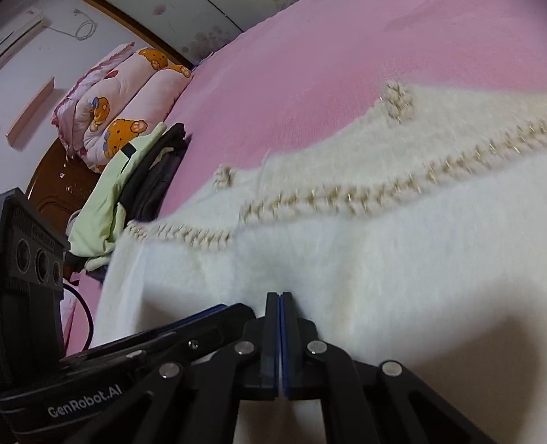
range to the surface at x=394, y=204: 12 centimeters
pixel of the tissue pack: no tissue pack visible
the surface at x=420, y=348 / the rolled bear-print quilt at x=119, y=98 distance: 121 centimeters
